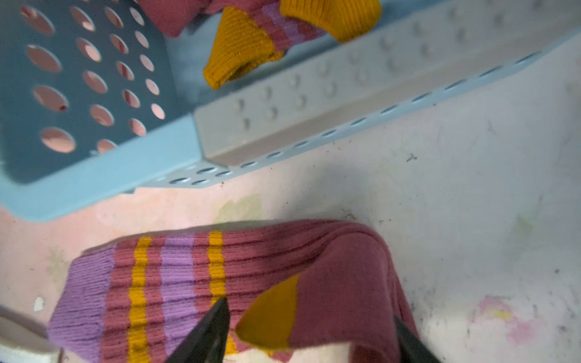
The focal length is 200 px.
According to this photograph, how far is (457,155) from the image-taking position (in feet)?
0.377

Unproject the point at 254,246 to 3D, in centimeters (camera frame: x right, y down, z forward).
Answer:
(-2.3, 3.3, 12.4)

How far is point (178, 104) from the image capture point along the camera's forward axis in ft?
0.445

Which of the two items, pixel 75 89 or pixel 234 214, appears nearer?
pixel 75 89

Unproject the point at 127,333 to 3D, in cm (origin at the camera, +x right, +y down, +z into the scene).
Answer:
(-10.2, 8.4, 12.6)

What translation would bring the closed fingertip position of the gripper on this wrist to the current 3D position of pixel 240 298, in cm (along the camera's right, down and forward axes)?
(-3.2, 1.2, 2.8)

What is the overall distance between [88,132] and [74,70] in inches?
0.99

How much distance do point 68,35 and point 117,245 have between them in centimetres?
11.7

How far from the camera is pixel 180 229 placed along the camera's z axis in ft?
0.465

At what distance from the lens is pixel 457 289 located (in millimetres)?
111

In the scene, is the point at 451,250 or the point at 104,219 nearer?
the point at 451,250

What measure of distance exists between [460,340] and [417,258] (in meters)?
0.044

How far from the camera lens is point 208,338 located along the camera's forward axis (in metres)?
0.072

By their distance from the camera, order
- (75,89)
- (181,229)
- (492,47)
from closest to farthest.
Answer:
1. (492,47)
2. (75,89)
3. (181,229)

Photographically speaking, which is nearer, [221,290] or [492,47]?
[492,47]

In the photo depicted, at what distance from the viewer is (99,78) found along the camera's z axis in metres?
0.090

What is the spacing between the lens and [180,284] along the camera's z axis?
0.130 m

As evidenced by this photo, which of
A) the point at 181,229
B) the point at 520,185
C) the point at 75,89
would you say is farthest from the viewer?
the point at 181,229

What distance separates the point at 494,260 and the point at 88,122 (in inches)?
7.91

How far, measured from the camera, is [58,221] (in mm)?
160

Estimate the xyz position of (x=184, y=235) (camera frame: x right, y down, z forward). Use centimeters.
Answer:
(-7.1, 3.0, 13.5)

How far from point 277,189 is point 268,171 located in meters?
0.012

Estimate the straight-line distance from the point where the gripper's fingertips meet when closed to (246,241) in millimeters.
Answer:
47

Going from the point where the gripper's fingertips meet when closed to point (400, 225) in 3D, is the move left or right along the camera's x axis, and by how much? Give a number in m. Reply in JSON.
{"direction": "right", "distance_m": 0.062}

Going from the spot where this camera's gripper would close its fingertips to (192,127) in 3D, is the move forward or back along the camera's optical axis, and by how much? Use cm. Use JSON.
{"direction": "back", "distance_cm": 4.8}

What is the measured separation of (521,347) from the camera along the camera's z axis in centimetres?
10.4

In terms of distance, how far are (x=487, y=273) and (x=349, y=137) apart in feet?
0.332
